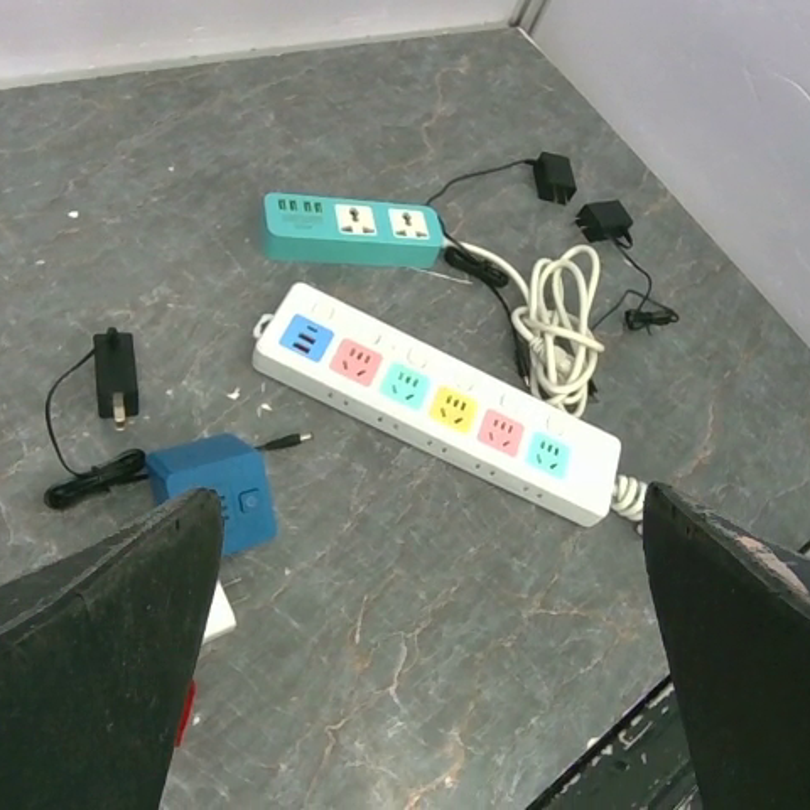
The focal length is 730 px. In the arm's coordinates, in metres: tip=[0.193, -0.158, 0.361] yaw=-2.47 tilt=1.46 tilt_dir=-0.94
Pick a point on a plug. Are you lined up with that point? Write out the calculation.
Plug: pixel (115, 370)
Going straight down, the gripper lands at: (250, 743)
Error right in the picture ≈ -0.121 m
Error up in the picture ≈ 0.221 m
Picture right, in the arm's axes = (cos(yaw), sin(yaw)) = (cos(-2.47), sin(-2.47)) = (-0.783, -0.622)
Picture up, in the arm's axes = (-sin(yaw), cos(yaw)) = (0.622, -0.783)
Move = error right · picture right + error up · picture up = -0.121 · (-0.783, -0.622) + 0.221 · (0.622, -0.783) = (0.232, -0.098) m
Target = tip + move = (0.193, -0.158) + (0.232, -0.098) = (0.425, -0.256) m
Distance to move = √(0.232² + (-0.098)²) = 0.252 m
Lined up (within 0.02 m)? 0.252 ≥ 0.02, so no
